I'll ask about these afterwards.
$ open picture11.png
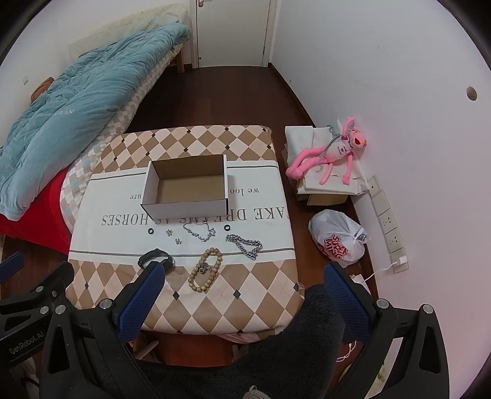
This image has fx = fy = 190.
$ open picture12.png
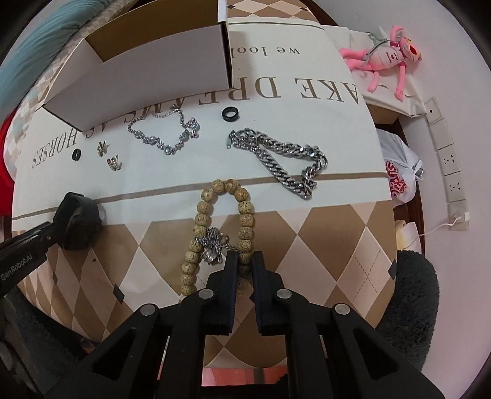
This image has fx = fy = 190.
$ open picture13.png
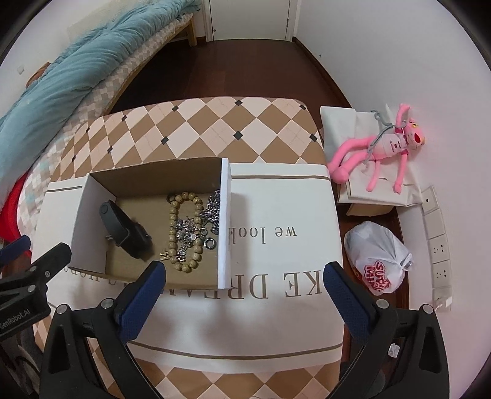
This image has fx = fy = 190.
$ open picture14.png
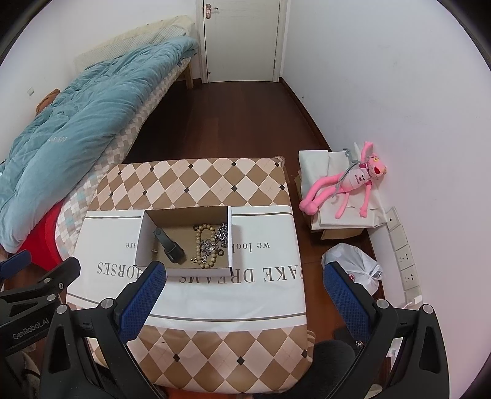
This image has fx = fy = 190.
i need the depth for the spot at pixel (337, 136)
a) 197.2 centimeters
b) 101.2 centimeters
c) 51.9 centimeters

b

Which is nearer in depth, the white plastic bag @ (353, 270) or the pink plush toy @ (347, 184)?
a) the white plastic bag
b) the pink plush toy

a

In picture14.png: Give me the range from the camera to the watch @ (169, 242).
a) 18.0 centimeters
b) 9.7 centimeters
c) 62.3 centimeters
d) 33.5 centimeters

d

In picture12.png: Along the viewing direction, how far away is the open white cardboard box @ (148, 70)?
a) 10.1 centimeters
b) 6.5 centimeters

a

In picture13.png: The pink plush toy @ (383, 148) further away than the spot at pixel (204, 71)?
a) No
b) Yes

a

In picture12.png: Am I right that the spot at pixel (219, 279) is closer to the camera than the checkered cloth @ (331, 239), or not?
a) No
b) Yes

b

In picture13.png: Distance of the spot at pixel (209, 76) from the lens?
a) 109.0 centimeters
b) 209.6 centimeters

a

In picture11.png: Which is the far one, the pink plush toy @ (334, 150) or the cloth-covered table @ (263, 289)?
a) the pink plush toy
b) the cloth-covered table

a

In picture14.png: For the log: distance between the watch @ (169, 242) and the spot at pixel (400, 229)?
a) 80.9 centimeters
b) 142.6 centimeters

a

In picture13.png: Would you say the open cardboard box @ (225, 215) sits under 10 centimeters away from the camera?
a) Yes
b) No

b

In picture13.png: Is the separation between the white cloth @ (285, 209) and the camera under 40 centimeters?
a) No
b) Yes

b

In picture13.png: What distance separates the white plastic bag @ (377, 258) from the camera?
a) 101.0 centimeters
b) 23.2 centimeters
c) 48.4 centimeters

c

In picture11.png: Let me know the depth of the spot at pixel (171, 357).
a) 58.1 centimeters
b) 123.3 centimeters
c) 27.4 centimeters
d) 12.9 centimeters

a

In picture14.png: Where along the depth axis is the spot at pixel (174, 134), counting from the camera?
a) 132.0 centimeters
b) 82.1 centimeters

a

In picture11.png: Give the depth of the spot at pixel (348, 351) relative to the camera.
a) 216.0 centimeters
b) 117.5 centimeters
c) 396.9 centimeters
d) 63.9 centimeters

d

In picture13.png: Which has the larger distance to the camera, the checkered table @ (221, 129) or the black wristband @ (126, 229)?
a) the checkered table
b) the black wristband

a

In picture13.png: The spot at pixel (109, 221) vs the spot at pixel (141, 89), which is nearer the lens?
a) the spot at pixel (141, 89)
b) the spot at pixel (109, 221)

b

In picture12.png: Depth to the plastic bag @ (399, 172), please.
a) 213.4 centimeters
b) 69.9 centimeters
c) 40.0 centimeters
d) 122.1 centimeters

c

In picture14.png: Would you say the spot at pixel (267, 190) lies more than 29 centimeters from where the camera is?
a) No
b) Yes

b

